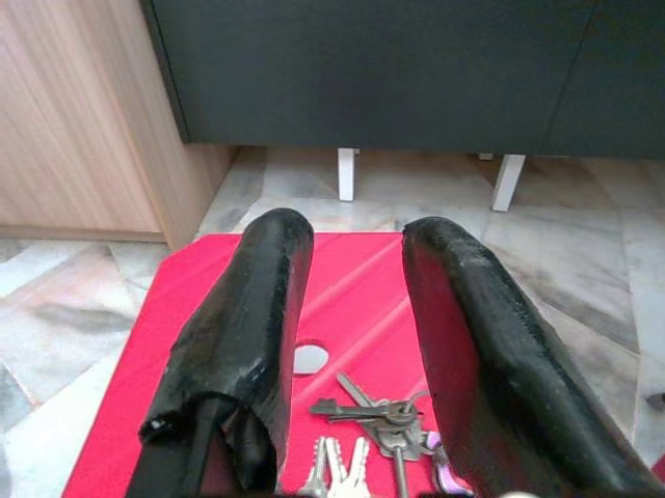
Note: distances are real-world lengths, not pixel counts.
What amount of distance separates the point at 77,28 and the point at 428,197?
0.819m

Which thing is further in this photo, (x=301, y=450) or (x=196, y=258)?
(x=196, y=258)

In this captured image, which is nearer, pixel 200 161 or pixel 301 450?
pixel 301 450

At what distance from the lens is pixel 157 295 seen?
0.323 metres

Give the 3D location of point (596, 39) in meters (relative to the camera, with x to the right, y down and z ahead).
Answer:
(0.446, -0.346, 0.708)

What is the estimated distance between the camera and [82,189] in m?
0.843

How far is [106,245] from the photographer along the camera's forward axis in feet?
3.299

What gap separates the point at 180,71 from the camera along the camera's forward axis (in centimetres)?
81.7

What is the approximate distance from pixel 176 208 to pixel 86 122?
0.802 ft

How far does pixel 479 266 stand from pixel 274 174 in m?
1.164

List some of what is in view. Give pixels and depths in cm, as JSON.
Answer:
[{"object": "keys", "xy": [379, 416], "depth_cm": 22.9}]

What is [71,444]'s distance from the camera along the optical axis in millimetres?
671

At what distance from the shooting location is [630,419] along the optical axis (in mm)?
686

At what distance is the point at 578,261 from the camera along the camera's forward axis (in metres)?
0.928

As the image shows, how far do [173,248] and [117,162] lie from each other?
22.1 centimetres

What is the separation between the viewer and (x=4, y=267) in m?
0.961

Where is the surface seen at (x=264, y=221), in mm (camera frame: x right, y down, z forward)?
(-14, -5, 87)

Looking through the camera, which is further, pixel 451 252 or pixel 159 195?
pixel 159 195
